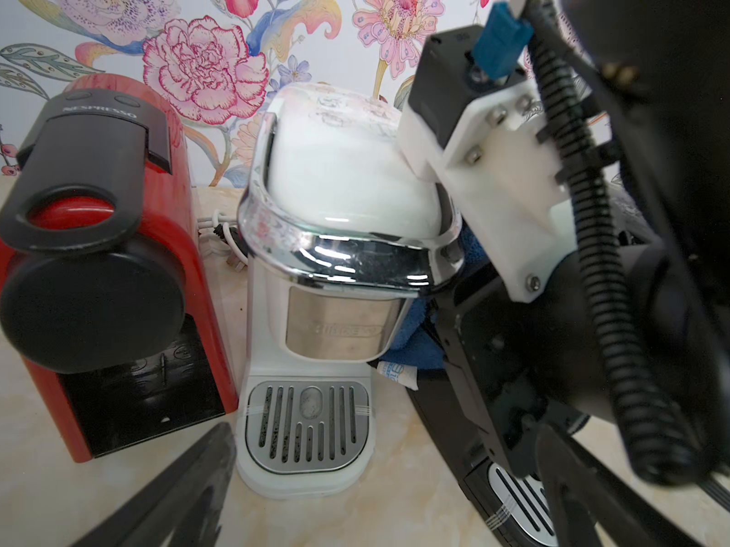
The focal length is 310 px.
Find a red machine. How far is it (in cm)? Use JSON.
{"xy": [95, 276], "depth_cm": 12.7}
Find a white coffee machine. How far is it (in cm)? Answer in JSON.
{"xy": [350, 230], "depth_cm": 11.1}
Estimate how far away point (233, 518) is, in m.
0.22
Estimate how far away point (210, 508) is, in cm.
8.2
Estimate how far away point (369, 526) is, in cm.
23.7
